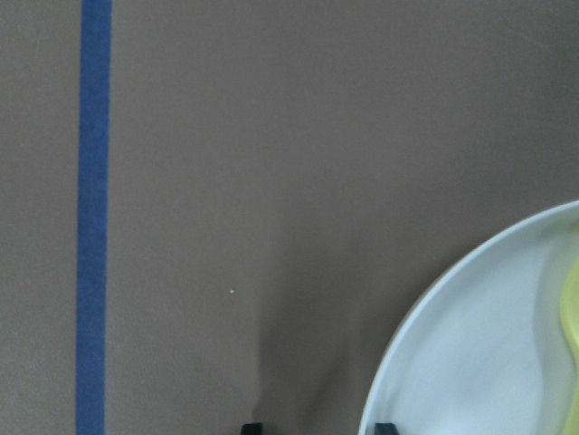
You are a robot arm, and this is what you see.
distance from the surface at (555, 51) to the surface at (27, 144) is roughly 7.8in
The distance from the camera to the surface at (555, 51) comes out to 6.3in.
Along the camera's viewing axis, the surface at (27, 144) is 5.9in out.
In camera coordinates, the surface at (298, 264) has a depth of 6.2in.
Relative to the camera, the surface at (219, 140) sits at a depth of 6.0in.
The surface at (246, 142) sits 6.1in from the camera.
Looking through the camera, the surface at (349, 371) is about 6.4in away.
